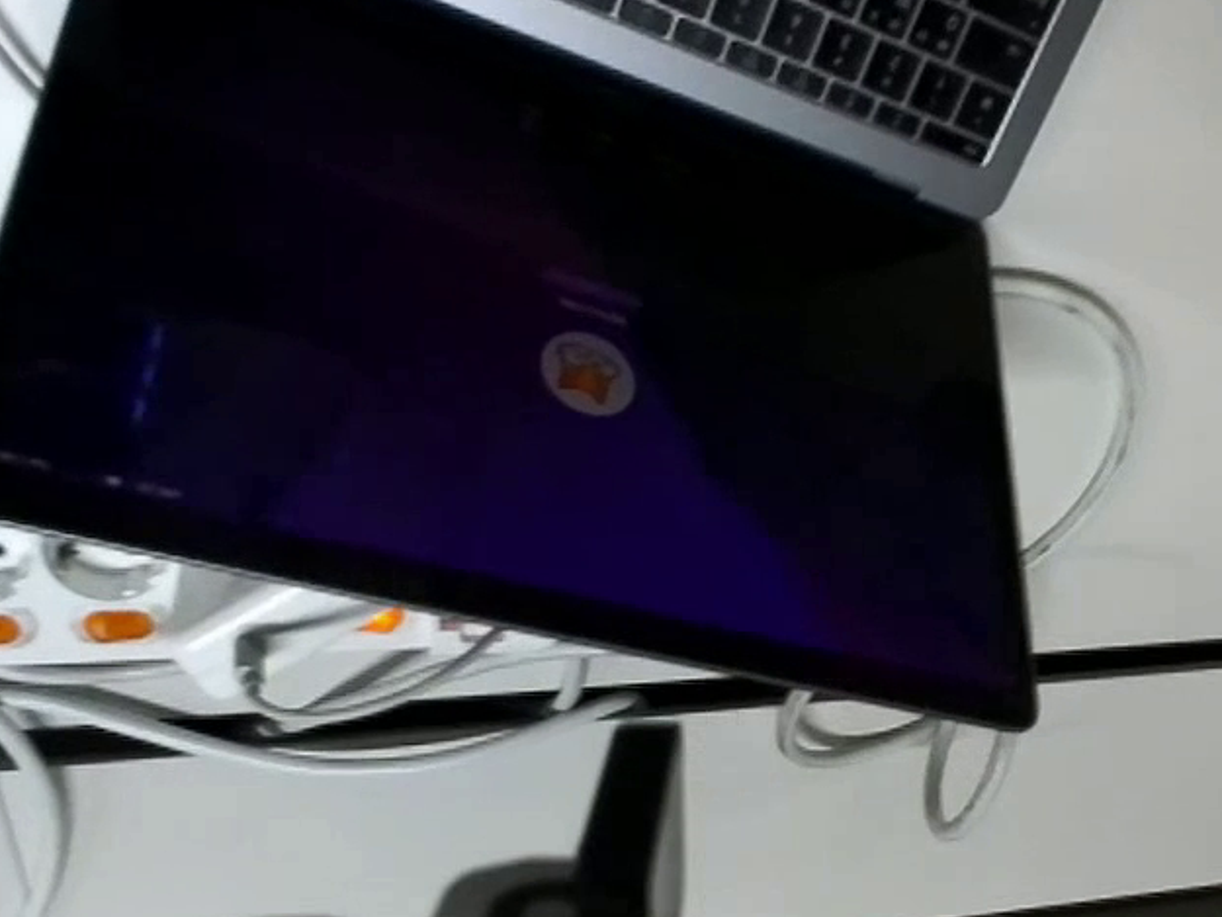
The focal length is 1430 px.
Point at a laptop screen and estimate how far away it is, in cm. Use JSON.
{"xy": [507, 343], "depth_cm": 41.0}
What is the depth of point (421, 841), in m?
0.644
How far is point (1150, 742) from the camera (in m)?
0.733
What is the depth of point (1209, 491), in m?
0.648
